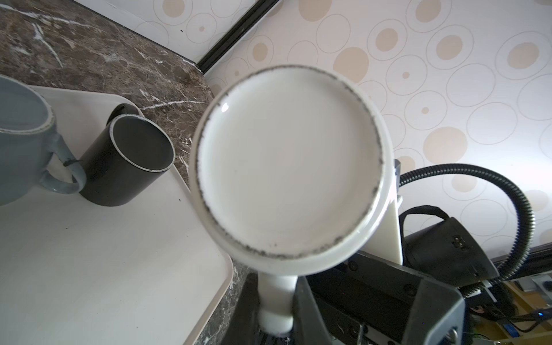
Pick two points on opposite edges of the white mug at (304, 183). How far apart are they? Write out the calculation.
Real size ≈ 6.4 cm
Edge pixels: (211, 235), (389, 136)
Size in the image = √((389 - 211)² + (235 - 136)²) = 204 px
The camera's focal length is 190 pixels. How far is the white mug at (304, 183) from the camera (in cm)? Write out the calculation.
Depth = focal length × real size / size in the image = 190 × 6.4 / 204 = 6.0 cm
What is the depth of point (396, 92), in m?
0.583
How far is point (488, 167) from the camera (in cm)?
54.2
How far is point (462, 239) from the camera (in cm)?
18.0
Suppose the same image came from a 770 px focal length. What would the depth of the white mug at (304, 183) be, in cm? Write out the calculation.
Depth = focal length × real size / size in the image = 770 × 6.4 / 204 = 24.2 cm
